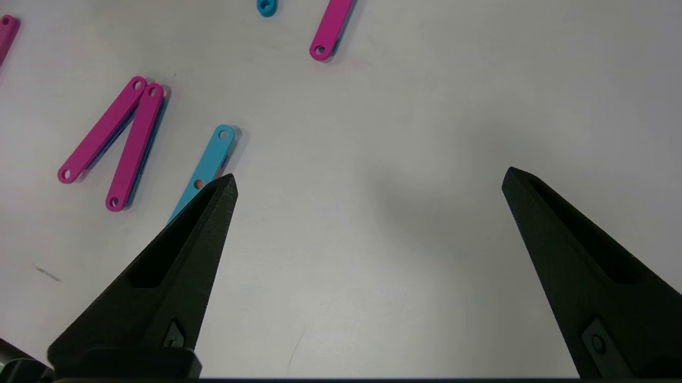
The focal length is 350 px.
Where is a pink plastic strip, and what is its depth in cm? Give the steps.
Position in the image: (86, 152)
Edges: (62, 182), (144, 79)
Apparent span = √((144 − 62)² + (182 − 79)²) = 132 px
Real span ≈ 12.9 cm
Distance from the camera = focal length × real span / apparent span = 350 × 12.9 / 132 = 34.2 cm
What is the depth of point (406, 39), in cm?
31.2
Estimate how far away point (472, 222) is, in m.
0.280
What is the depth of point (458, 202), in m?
0.284
